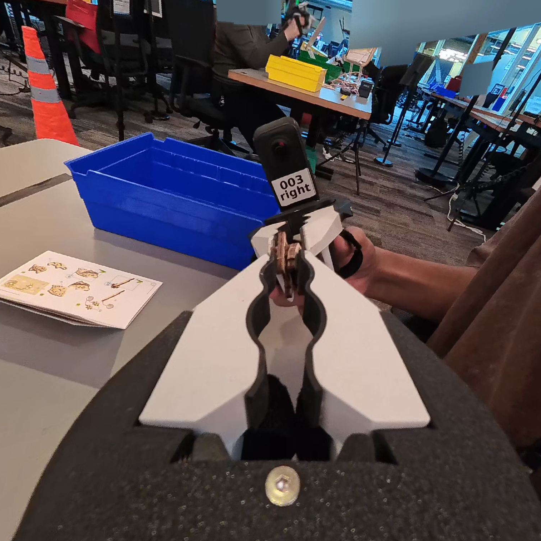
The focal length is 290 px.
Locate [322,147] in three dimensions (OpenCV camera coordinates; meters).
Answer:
(0.606, -1.391, 3.321)

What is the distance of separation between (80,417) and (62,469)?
1.1 centimetres

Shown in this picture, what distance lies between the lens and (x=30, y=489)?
21.8cm

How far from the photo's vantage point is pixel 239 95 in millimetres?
1893

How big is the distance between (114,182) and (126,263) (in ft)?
0.364

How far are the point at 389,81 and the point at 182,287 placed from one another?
3982 mm

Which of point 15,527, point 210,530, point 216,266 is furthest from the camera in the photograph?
point 216,266

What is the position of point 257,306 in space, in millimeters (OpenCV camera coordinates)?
(-4, 13, 100)

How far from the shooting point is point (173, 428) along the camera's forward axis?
2.45 inches

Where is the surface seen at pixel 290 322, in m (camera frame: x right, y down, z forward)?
(0.029, 0.073, 0.393)

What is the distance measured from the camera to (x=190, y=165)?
585mm

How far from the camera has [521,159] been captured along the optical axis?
2.814m

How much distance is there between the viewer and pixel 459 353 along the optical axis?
0.850 ft

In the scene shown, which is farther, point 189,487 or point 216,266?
point 216,266

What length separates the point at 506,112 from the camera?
413.4 centimetres

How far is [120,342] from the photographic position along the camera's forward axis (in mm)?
329

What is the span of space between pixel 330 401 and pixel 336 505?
2.3cm

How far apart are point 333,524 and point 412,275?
13.09 inches

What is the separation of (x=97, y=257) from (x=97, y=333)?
0.460ft

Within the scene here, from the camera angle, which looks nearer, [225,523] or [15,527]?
[225,523]

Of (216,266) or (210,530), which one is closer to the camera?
(210,530)

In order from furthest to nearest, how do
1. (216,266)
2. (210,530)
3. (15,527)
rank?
(216,266), (15,527), (210,530)

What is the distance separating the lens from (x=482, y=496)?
0.048 metres
